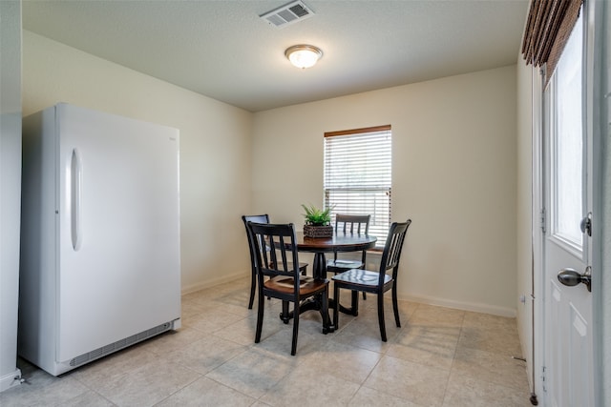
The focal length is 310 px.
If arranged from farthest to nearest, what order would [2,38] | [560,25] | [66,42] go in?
[66,42]
[2,38]
[560,25]

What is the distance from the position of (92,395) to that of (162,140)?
5.92ft

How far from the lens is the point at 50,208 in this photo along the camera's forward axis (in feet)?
6.49

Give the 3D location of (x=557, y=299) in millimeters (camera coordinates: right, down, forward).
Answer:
(1074, 412, 1310)

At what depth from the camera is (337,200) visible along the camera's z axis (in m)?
4.09

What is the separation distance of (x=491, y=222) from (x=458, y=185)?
1.60 feet

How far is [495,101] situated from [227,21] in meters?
2.63

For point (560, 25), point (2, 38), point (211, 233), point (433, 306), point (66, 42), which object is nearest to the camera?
point (560, 25)

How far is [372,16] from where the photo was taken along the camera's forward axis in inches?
88.4

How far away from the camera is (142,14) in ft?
7.30

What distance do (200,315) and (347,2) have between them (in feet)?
9.75

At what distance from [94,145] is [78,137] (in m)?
0.10

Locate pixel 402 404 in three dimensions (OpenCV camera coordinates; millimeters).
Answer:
(546, 1135, 1729)

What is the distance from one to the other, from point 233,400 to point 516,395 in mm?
1656

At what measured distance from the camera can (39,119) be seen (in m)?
2.06

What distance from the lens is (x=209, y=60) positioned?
2.95m

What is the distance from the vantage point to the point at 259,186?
15.4 feet

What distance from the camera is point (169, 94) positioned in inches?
140

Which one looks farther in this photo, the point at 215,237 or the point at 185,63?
the point at 215,237

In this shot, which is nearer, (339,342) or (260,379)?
(260,379)

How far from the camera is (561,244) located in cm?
125

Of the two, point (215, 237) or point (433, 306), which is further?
point (215, 237)

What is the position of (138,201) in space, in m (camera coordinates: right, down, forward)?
(-1.28, -0.01, 2.36)
